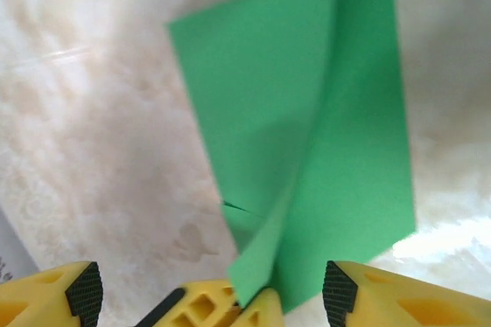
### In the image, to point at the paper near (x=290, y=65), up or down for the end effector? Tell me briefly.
Up, in the camera frame.

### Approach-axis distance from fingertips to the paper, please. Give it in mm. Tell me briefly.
61 mm ahead.

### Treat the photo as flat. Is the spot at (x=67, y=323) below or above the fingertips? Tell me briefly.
The spot at (x=67, y=323) appears below the fingertips in the photo.

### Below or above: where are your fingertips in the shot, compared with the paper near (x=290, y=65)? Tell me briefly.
The fingertips appear below the paper near (x=290, y=65) in the shot.

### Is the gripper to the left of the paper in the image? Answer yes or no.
Yes.

